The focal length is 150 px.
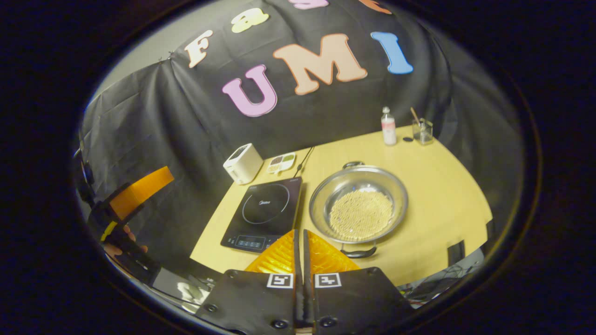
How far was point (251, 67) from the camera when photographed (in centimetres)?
55.5

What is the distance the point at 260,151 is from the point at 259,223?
1.936ft

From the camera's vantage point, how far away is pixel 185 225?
2.210 feet

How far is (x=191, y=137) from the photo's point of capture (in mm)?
765

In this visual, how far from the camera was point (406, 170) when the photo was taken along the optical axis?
0.448 m

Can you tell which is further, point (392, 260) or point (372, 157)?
point (372, 157)

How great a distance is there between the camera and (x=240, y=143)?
2.955 ft

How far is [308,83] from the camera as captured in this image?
599mm

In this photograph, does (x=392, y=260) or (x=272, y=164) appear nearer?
(x=392, y=260)

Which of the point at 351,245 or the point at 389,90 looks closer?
the point at 351,245

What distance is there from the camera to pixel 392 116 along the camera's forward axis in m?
0.527

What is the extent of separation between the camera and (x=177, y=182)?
26.85 inches

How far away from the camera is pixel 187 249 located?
631 millimetres

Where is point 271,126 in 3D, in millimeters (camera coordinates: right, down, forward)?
(-148, -281, 793)

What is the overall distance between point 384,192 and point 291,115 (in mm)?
604

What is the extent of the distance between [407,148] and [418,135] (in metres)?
0.098

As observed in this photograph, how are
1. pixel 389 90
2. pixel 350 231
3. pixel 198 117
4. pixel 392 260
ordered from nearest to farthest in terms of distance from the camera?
pixel 392 260
pixel 350 231
pixel 389 90
pixel 198 117

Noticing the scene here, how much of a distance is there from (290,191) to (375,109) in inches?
24.69

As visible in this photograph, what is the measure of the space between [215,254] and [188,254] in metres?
0.479

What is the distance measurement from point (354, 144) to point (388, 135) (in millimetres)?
204

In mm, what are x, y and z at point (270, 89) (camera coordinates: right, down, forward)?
(-138, -467, 641)

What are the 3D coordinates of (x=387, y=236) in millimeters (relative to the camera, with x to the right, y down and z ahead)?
(228, 190, 300)

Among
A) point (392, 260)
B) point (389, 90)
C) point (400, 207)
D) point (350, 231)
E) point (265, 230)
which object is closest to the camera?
point (392, 260)
